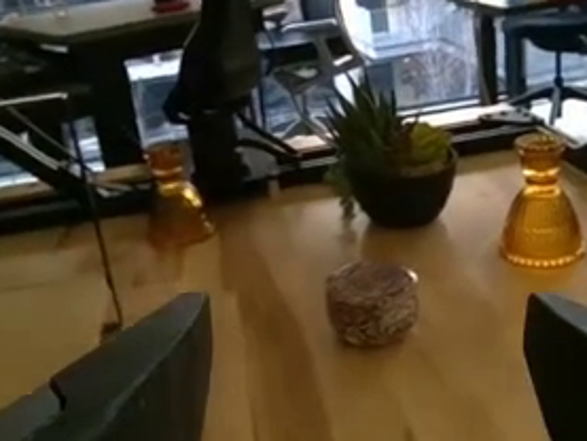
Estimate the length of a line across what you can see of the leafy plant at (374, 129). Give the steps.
Real size: about 8.1 cm
Edges: (355, 90), (396, 172)
Apparent size = sqrt((396 - 355)^2 + (172 - 90)^2) = 92 px
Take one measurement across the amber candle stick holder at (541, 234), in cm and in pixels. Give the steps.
Real size: about 10.9 cm
Edges: (542, 132), (542, 268)
Apparent size = 268 - 132 = 136 px
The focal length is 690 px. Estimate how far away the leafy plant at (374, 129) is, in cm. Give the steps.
Distance from the camera = focal length * real size / apparent size = 690 * 8.1 / 92 = 60.8 cm
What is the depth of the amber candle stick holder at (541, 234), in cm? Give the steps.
Distance from the camera = focal length * real size / apparent size = 690 * 10.9 / 136 = 55.3 cm
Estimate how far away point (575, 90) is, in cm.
372.7
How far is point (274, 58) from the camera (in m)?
3.405
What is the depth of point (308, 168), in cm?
77.3
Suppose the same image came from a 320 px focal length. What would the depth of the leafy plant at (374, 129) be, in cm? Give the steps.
Distance from the camera = focal length * real size / apparent size = 320 * 8.1 / 92 = 28.2 cm
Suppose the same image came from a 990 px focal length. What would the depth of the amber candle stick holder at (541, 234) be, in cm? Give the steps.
Distance from the camera = focal length * real size / apparent size = 990 * 10.9 / 136 = 79.3 cm
